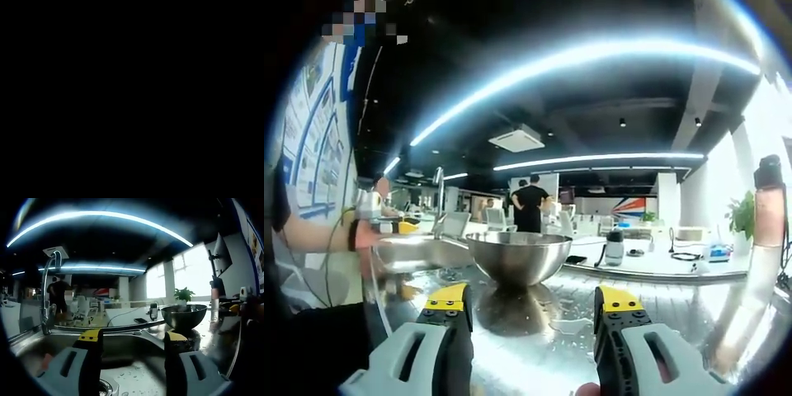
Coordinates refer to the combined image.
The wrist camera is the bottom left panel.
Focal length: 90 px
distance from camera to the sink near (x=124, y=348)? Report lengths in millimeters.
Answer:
288 mm
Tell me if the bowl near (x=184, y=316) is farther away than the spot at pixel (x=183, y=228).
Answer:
No
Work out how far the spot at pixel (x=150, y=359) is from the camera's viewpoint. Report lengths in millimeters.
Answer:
238 mm
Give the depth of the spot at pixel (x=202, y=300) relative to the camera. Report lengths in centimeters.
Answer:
230.0 cm
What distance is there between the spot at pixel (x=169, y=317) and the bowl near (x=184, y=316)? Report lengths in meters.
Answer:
0.054 m
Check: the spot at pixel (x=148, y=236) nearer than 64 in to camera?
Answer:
No
